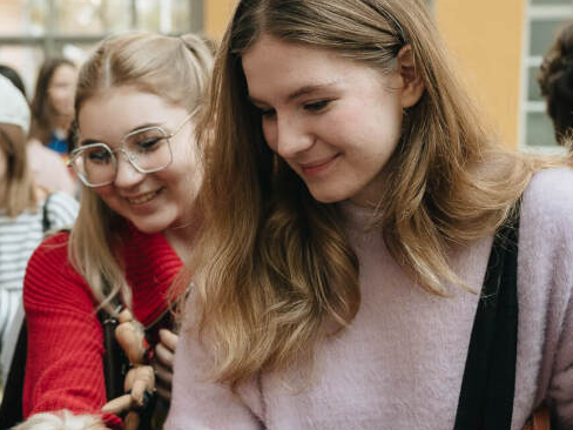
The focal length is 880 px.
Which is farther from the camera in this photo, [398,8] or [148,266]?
[148,266]

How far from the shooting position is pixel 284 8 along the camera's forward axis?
1783 millimetres

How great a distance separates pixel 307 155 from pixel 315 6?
0.98ft

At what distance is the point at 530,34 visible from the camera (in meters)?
11.5

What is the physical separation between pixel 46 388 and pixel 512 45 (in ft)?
33.5

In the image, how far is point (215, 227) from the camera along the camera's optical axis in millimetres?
2017

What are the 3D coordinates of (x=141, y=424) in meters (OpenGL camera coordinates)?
(-0.35, -0.51, -2.08)

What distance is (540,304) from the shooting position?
1.74 m

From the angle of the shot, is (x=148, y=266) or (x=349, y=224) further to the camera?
(x=148, y=266)

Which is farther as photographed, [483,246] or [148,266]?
[148,266]

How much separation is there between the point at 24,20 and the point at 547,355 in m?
14.2

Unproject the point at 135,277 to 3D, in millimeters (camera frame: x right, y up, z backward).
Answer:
(-407, -169, -2339)

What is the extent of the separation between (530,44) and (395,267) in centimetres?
1038

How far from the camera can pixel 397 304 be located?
183 centimetres

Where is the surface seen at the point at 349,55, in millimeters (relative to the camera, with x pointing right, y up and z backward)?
(124, 320, -1795)

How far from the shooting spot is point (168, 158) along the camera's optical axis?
7.48 ft

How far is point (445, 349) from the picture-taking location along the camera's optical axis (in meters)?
1.78

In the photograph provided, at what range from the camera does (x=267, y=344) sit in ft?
5.90

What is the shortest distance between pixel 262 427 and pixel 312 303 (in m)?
0.28

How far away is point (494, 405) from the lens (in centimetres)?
172

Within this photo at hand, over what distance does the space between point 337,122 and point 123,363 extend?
856 mm
